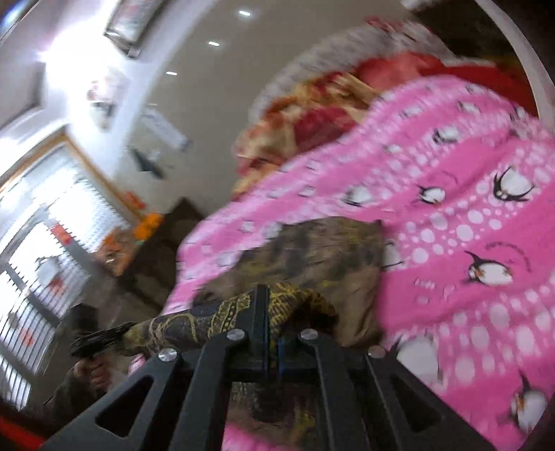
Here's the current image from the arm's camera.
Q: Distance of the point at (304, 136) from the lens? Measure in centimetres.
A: 84.2 cm
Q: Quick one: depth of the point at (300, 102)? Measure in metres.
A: 0.849 m
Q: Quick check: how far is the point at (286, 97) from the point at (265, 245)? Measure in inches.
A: 31.9 in
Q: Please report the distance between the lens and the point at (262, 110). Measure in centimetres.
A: 103.5 cm
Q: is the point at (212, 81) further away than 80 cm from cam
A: Yes
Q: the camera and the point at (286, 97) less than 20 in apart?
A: No
